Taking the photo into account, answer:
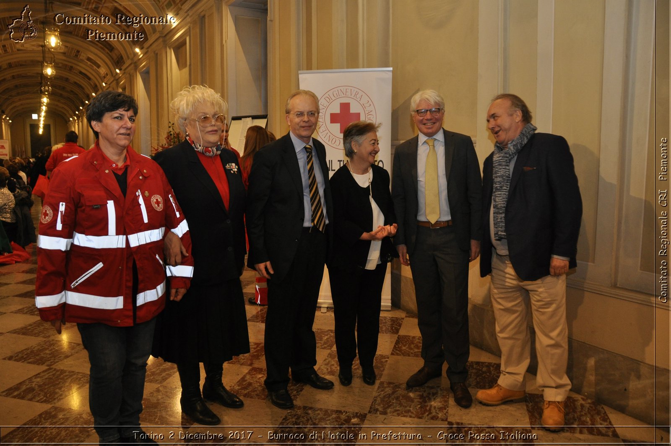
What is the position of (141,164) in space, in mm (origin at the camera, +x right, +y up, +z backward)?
(-822, 249, -1991)

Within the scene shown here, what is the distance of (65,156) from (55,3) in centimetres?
529

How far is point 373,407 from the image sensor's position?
8.30 feet

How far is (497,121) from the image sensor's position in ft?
7.87

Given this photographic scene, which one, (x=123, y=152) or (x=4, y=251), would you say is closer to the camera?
(x=123, y=152)

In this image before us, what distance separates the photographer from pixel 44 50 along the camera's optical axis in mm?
11703

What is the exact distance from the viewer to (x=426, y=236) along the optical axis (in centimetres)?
266

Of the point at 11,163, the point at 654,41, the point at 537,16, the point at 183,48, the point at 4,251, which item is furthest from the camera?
the point at 183,48

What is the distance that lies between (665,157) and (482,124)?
1289mm

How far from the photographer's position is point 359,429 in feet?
7.57

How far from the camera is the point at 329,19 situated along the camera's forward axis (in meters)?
5.16

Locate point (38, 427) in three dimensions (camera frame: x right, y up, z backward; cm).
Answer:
(-148, -102, -234)

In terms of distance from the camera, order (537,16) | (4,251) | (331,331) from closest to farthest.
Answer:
1. (537,16)
2. (331,331)
3. (4,251)

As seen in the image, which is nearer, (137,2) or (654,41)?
(654,41)

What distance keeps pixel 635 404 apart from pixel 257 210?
2173mm

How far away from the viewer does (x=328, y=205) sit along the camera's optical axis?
2.61 metres

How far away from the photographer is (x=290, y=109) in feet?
8.23

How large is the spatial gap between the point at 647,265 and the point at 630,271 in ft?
0.27

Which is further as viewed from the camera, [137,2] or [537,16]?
[137,2]

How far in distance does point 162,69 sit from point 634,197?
37.1 ft

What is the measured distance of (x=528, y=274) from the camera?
2322 mm

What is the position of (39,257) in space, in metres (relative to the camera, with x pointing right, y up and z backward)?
(-1.11, -0.13, -1.75)

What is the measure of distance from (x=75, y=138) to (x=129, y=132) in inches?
192
